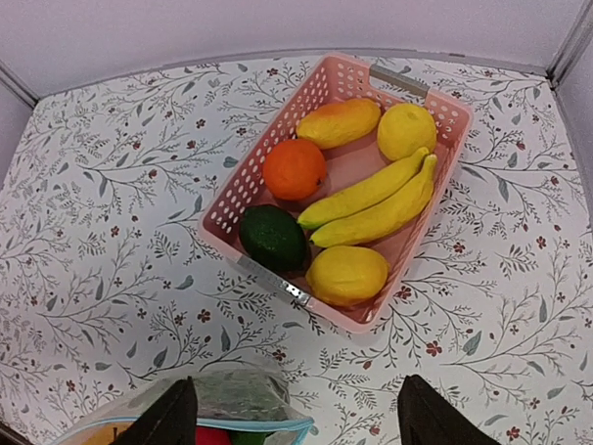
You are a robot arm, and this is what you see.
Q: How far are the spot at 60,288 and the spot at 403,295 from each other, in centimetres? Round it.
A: 50 centimetres
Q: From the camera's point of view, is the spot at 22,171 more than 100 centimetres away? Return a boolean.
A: False
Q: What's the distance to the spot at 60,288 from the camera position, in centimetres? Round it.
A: 43 centimetres
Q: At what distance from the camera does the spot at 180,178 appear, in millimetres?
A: 465 millimetres
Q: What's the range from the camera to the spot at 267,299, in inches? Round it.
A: 15 inches
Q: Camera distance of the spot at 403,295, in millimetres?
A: 370 millimetres
